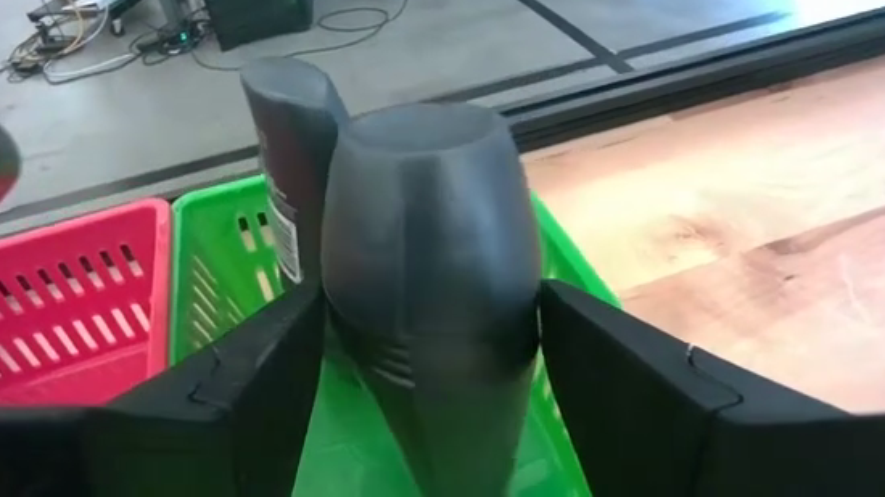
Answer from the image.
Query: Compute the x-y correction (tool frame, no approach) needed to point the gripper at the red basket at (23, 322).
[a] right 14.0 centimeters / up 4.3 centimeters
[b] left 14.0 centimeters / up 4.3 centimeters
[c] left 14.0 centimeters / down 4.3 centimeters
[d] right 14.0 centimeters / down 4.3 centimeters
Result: c
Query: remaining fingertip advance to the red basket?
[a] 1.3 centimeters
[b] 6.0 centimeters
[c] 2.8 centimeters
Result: b
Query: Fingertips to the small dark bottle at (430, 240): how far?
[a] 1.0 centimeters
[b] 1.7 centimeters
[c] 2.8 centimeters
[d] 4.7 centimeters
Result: c
